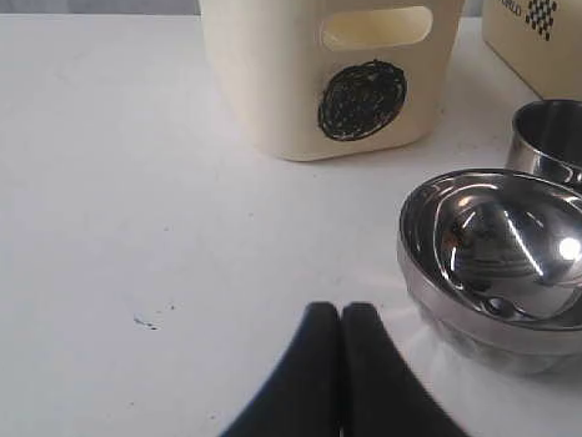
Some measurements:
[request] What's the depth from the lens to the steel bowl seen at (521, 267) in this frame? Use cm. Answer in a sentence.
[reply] The z-distance from the camera to the steel bowl seen at (521, 267) is 30.6 cm.
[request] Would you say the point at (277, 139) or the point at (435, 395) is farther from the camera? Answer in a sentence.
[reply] Given the point at (277, 139) and the point at (435, 395), the farther one from the lens is the point at (277, 139).
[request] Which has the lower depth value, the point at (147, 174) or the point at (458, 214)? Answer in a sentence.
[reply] Depth-wise, of the point at (147, 174) and the point at (458, 214), the nearer is the point at (458, 214).
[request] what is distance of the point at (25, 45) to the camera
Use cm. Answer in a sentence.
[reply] The distance from the camera to the point at (25, 45) comes out to 60.9 cm.
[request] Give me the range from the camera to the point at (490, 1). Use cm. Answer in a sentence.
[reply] Measured from the camera, the point at (490, 1) is 60.9 cm away.
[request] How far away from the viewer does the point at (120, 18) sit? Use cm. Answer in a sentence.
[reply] The range from the camera to the point at (120, 18) is 67.0 cm.
